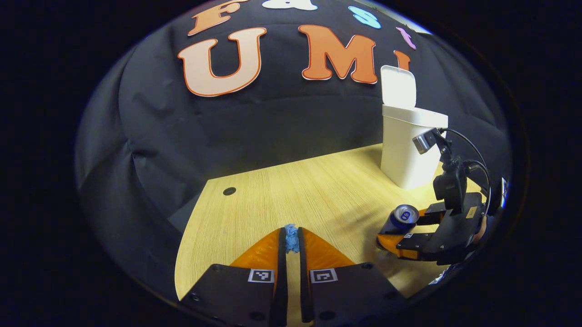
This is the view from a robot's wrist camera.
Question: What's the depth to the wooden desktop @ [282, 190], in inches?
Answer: approx. 18.2 inches

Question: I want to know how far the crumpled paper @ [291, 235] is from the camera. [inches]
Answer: approx. 4.6 inches

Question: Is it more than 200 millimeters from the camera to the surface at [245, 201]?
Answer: yes

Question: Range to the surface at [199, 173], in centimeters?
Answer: approx. 52.4 centimeters

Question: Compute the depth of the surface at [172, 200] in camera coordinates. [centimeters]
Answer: approx. 44.3 centimeters

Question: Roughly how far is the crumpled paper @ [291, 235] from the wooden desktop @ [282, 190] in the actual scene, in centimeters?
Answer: approx. 34.5 centimeters

